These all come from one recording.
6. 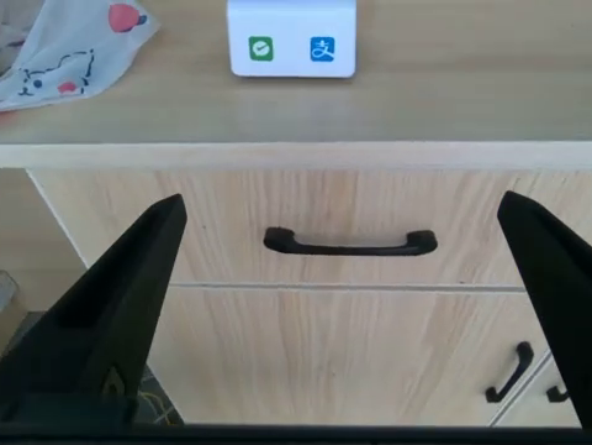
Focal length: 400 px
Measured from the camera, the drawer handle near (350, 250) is 0.310 m away.
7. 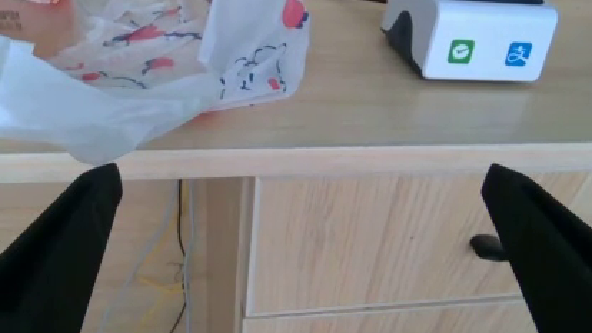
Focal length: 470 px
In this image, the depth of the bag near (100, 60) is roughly 0.348 m.
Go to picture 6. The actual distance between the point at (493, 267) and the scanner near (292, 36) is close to 0.254 m.
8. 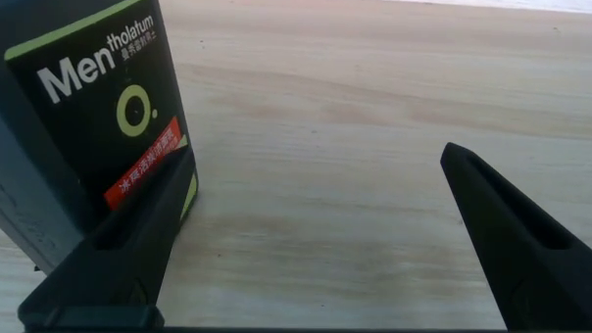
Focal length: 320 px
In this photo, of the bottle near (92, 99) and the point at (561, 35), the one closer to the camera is the bottle near (92, 99).
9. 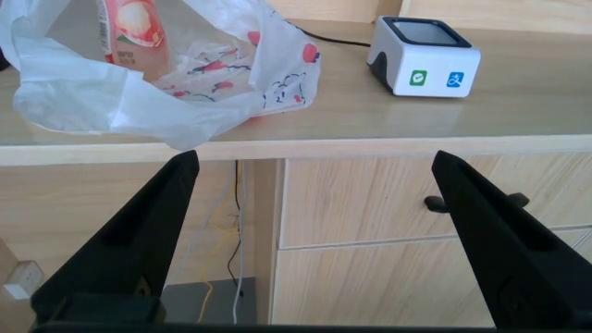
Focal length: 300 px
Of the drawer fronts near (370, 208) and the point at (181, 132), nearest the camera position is the point at (181, 132).
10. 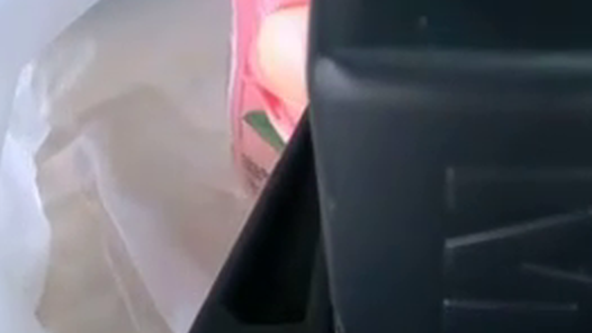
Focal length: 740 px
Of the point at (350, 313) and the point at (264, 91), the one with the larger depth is the point at (264, 91).
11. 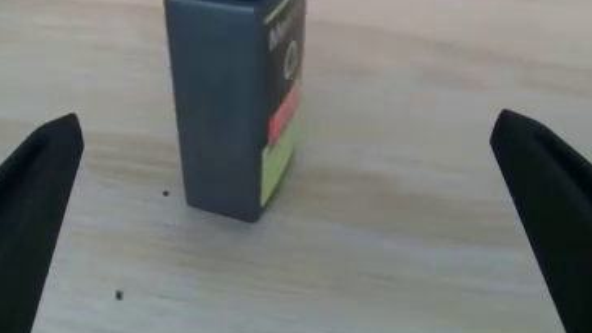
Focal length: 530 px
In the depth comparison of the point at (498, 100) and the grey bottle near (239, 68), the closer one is the grey bottle near (239, 68).
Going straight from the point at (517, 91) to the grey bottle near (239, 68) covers 0.201 m.
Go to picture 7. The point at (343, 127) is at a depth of 0.312 m.
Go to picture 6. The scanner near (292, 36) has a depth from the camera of 0.291 m.
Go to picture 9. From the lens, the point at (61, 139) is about 0.234 m away.
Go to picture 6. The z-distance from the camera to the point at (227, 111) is 0.284 m.
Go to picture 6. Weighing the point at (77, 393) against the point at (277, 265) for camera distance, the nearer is the point at (77, 393).
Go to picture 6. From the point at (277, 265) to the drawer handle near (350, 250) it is 0.068 m.
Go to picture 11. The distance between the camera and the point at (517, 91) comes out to 0.316 m.
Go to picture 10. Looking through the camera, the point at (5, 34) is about 0.172 m away.
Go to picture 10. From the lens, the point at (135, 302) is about 0.185 m away.
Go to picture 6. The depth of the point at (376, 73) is 0.320 m.
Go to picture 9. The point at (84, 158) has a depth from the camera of 0.235 m.
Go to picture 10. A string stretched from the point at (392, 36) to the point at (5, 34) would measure 0.143 m.
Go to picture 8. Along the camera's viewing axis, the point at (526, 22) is 0.375 m out.
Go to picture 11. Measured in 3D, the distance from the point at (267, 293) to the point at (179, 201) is 0.062 m.
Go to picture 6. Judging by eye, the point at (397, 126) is 0.267 m from the camera.
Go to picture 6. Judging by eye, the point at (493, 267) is 0.347 m from the camera.
